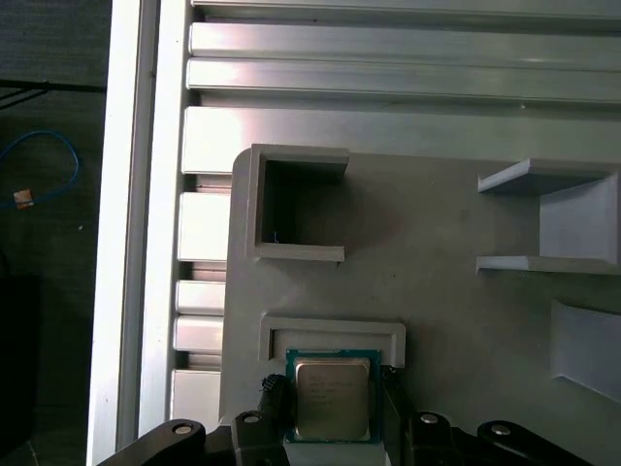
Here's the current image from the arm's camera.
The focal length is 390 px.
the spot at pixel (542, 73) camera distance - 7 inches
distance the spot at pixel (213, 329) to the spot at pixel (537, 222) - 6 inches
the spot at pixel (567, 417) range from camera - 6 inches
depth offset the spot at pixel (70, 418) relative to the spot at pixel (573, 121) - 33 inches
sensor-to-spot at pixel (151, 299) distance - 7 inches
